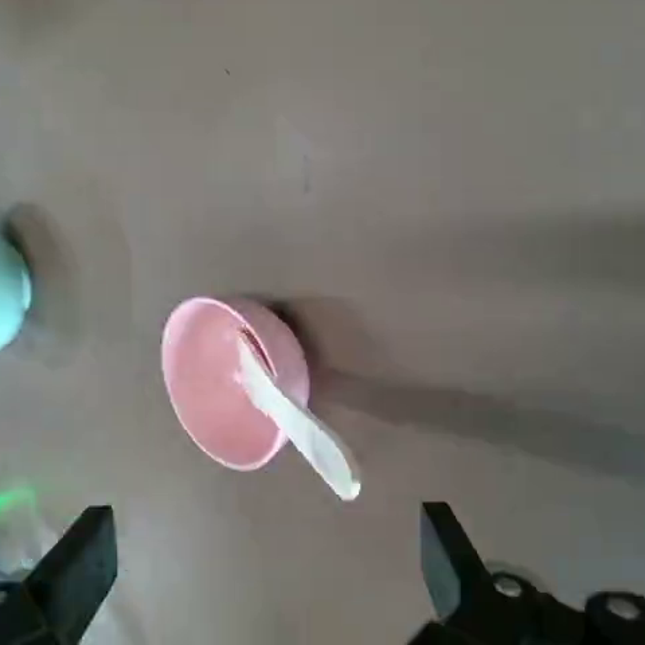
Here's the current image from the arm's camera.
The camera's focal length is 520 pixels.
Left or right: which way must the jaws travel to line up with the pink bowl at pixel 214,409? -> left
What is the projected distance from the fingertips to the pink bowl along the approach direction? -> 23.2 centimetres
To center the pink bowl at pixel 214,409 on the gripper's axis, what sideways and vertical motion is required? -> 5.8 centimetres left, 3.6 centimetres down
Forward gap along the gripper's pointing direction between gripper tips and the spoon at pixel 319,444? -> 8.1 centimetres
